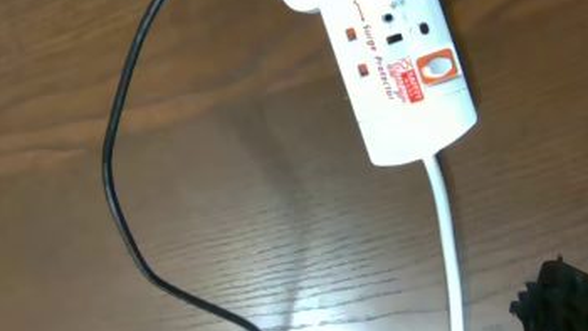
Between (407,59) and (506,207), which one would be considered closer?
(407,59)

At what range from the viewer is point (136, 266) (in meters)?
0.404

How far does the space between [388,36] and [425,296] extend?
16.9 centimetres

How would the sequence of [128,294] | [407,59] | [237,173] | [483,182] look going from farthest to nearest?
1. [128,294]
2. [237,173]
3. [483,182]
4. [407,59]

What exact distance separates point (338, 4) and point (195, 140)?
0.135 metres

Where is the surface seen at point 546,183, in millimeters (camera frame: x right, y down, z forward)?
(150, 10, 345)

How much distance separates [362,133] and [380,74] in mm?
46

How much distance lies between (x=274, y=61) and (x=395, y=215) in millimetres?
127

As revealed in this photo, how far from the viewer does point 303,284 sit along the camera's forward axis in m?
0.383

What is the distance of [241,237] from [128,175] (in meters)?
0.094

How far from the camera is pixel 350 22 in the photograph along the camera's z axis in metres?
0.324

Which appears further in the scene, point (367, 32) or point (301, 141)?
point (301, 141)

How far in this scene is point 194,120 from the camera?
0.375 m

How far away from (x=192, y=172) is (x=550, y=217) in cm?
22.9

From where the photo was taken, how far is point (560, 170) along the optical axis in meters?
0.342

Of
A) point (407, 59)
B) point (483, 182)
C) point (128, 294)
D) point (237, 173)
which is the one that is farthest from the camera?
point (128, 294)

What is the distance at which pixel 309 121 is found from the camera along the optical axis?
0.361 m

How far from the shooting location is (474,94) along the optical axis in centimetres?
34.2

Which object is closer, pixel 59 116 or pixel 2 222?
pixel 59 116

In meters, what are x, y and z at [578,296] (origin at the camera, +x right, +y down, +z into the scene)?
(0.042, 0.019, 0.087)

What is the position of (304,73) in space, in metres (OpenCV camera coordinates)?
(0.006, -0.061, 0.356)

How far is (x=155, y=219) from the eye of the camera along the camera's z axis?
0.394 metres

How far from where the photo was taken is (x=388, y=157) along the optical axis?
33.4cm
